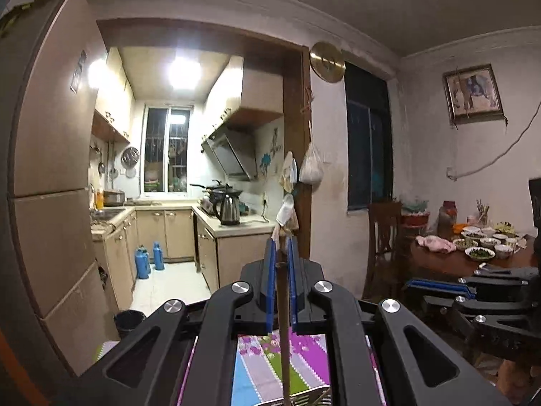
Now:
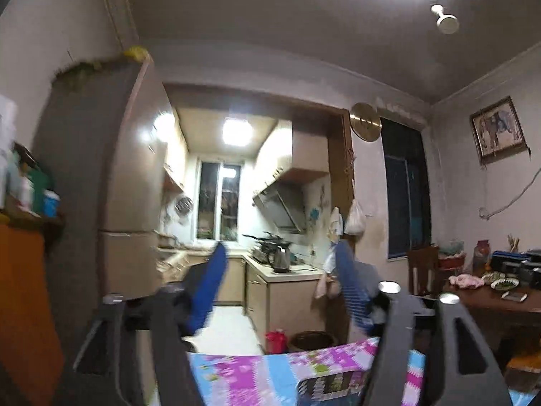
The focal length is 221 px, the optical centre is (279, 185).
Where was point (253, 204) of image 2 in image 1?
[201, 151]
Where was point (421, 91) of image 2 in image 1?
[392, 40]
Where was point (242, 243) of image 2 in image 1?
[191, 193]
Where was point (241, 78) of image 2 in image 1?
[189, 9]
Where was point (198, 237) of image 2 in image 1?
[146, 189]
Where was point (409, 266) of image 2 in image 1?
[370, 221]
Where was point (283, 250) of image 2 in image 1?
[230, 200]
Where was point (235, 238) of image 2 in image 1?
[184, 189]
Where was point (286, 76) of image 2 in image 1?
[241, 8]
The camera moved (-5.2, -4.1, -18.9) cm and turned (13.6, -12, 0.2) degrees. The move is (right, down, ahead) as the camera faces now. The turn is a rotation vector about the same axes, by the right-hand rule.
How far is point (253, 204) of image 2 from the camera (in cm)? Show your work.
Match in image 1: (201, 151)
Lens distortion: small
Corrected for the turn = (201, 151) rotated by (-13.6, 12, -0.2) degrees = (251, 204)
Parallax in x = 251 - 253 = -2 px, too small to triangulate
Depth by eye ~ 362.1 cm
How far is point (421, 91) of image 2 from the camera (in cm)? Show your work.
Match in image 1: (392, 40)
Lens distortion: too large to triangulate
Depth by eye ~ 188.3 cm
